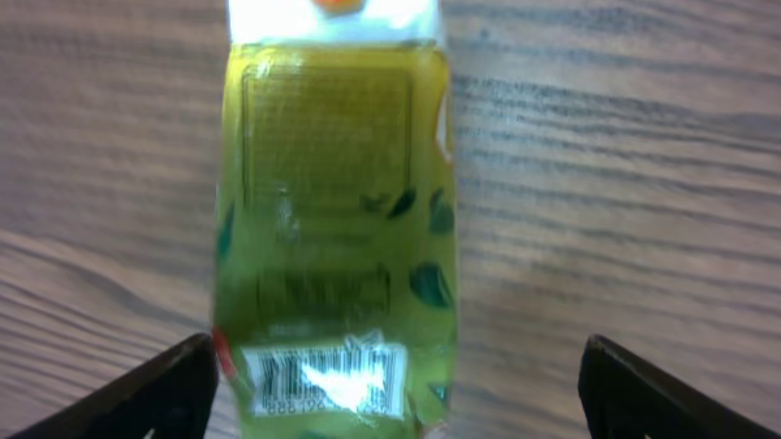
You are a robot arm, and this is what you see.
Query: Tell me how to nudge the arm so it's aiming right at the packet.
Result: 1.2 cm left and 1.8 cm up
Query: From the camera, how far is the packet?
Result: 8.3 cm
